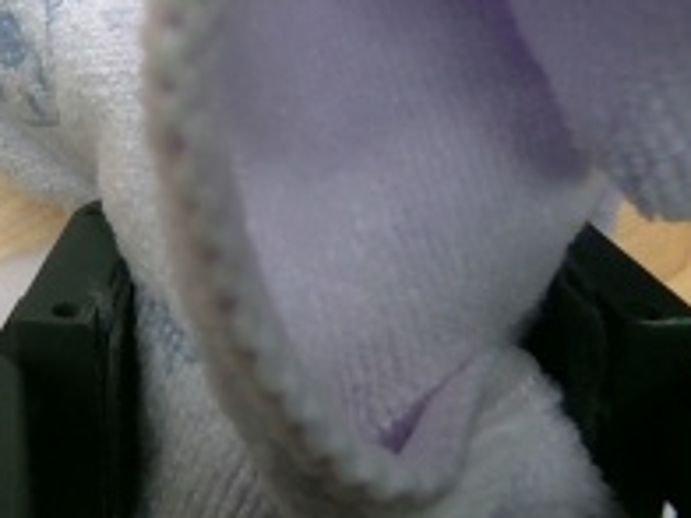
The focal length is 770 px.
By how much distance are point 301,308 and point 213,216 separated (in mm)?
16

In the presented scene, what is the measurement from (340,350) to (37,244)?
127mm

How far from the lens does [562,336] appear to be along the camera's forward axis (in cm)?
8.9

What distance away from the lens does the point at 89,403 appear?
0.075 metres

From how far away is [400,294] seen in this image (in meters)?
0.078

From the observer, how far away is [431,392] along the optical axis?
82 millimetres

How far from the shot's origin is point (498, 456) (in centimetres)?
8.1

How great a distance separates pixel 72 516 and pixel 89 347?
0.019 metres

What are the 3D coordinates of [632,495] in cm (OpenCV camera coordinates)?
(3.0, 2.5, 8.5)

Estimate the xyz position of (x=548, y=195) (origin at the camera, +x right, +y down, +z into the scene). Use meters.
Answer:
(0.020, -0.006, 0.080)

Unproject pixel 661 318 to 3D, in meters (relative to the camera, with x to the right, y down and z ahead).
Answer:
(0.031, 0.006, 0.081)

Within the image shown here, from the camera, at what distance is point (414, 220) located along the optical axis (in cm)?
7.7

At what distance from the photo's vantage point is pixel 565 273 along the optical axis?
91 millimetres

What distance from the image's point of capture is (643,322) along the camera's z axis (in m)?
0.080

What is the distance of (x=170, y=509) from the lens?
0.080 metres

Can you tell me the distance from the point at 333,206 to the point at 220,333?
0.056 feet

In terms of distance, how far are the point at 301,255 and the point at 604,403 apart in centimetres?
3.5

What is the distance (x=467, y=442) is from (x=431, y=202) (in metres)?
0.025
